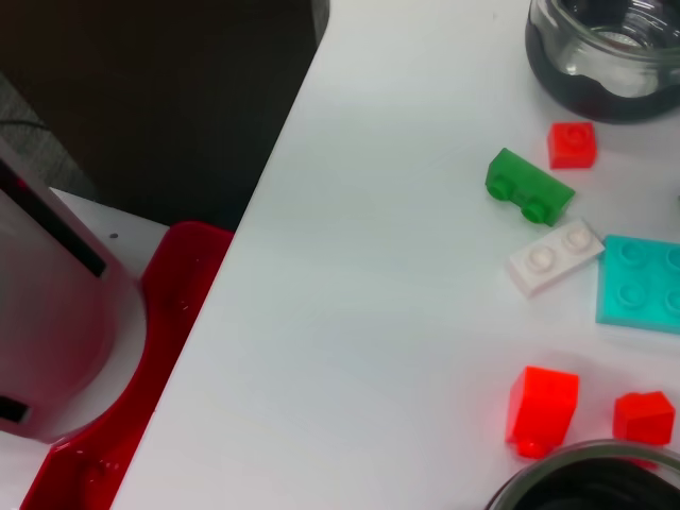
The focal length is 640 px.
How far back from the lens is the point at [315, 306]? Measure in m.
0.242 m or so.
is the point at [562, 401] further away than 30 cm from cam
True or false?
false
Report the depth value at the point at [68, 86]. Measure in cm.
Around 70.1 cm.
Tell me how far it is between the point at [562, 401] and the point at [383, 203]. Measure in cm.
They're about 10.3 cm apart.
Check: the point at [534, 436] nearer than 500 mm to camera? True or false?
true
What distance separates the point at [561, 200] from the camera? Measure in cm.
It's about 24.0 cm away.
